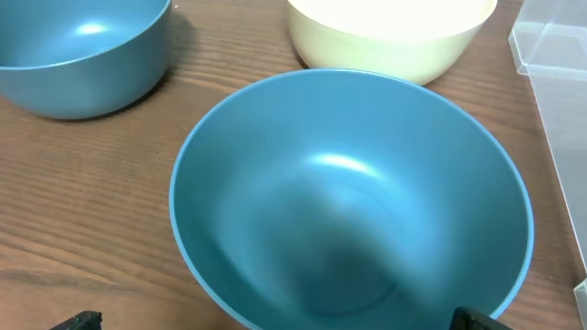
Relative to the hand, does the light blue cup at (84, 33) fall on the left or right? Left
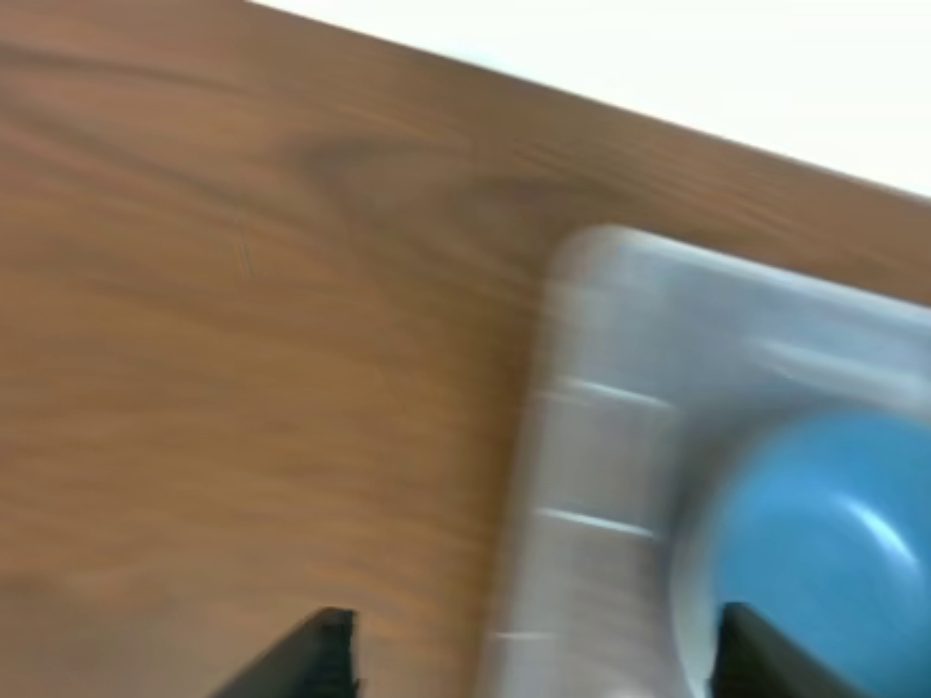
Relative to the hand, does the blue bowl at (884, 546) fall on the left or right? Right
